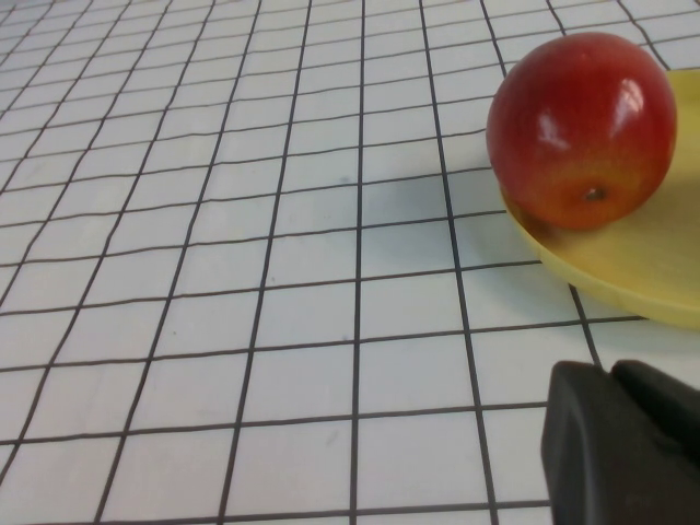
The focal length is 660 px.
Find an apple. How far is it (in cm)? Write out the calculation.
Location: (582, 123)
Edges: (580, 34), (580, 229)
Size in the image = 229 - 34 = 195 px
Actual size ≈ 8.4 cm
Distance = focal length * actual size / size in the image = 660 * 8.4 / 195 = 28.4 cm
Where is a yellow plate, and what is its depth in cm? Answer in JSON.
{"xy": [638, 263], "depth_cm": 29.7}
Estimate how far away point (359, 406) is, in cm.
26.9
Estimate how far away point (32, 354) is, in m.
0.326
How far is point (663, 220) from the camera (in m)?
0.314
